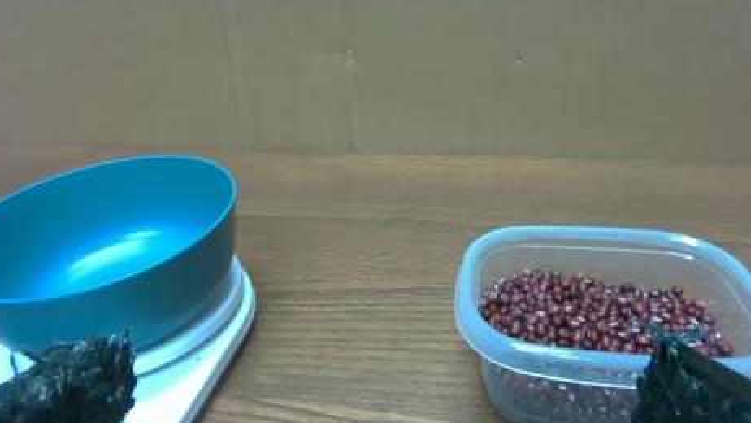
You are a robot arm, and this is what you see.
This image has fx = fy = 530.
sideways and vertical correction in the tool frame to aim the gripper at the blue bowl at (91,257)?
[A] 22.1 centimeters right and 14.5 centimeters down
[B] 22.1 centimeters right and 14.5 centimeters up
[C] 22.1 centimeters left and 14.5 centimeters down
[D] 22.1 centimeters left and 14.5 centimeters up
[C] 22.1 centimeters left and 14.5 centimeters down
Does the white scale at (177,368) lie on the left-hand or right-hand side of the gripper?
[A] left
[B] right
[A] left
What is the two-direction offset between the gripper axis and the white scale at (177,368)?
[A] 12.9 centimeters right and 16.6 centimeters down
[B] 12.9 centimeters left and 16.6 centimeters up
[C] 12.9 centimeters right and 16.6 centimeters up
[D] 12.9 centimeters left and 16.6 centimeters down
[D] 12.9 centimeters left and 16.6 centimeters down
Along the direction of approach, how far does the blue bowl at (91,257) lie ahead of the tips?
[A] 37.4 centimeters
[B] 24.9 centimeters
[B] 24.9 centimeters
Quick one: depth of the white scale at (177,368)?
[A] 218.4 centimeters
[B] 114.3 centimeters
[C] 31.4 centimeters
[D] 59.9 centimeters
[C] 31.4 centimeters
